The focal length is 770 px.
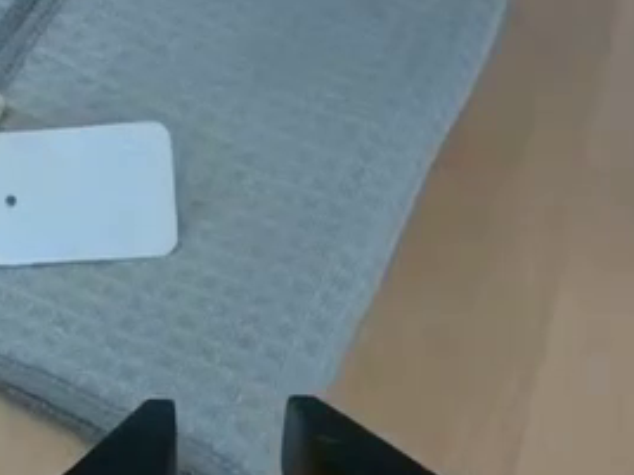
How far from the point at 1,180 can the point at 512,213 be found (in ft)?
0.48

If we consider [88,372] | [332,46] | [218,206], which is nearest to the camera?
[88,372]

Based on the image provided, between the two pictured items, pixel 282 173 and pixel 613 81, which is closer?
pixel 282 173

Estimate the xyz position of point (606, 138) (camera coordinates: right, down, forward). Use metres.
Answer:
(0.086, -0.029, 0.256)

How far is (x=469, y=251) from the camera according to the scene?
0.746 feet

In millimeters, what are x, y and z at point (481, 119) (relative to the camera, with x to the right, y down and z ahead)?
(48, -35, 248)

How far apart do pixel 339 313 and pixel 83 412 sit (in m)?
0.07

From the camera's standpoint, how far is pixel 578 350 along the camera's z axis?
0.22 meters

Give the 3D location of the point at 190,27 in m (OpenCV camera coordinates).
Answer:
(-0.039, -0.064, 0.236)

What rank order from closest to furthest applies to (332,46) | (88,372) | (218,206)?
(88,372), (218,206), (332,46)

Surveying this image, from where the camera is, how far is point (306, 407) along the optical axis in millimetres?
102

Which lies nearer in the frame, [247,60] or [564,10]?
[247,60]

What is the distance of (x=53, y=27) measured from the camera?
0.22 metres

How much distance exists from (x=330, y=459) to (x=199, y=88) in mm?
163

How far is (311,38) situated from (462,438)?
12.6 cm

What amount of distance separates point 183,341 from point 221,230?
34 mm

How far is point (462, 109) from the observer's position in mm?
248

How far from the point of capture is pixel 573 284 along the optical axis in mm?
231

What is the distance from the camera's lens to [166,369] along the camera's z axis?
190 millimetres

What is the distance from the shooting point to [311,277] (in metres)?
0.21

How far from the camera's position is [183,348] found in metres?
0.19

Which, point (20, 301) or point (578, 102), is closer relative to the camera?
point (20, 301)

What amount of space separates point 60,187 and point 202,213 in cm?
4.0
